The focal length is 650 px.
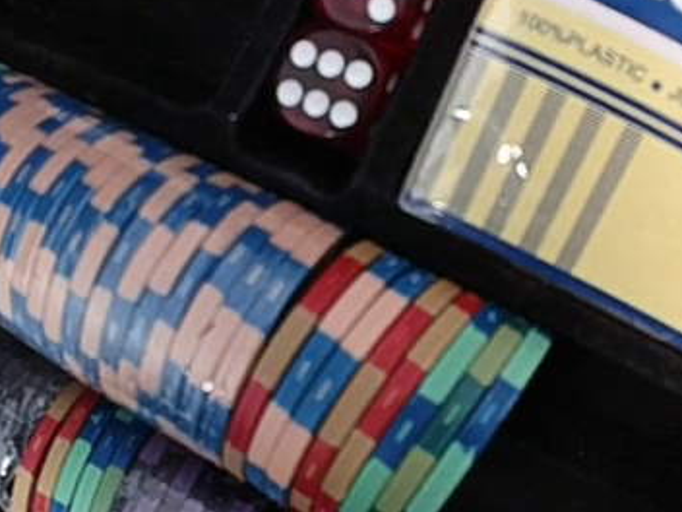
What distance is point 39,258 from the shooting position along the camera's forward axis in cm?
8.2

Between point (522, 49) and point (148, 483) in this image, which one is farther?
point (148, 483)

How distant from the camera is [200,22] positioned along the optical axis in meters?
0.108

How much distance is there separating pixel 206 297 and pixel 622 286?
5.2 centimetres

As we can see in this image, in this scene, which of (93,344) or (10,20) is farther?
(10,20)

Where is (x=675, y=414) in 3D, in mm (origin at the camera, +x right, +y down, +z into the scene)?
(55, 26, 96)

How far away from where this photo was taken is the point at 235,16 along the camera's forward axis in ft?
0.346

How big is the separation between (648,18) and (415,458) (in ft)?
0.189

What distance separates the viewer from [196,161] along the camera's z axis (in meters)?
0.093

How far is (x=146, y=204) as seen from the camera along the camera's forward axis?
3.26 inches

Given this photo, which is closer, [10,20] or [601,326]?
[601,326]

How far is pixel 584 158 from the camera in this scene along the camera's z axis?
74 millimetres

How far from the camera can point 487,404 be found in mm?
72

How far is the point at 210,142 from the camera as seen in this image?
9.3 centimetres

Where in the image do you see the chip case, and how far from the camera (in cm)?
(638,491), 10.1 cm

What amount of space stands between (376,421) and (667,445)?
2.31 inches

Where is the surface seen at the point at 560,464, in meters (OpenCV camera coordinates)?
(0.038, 0.036, 0.104)

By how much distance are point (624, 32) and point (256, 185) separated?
54 mm
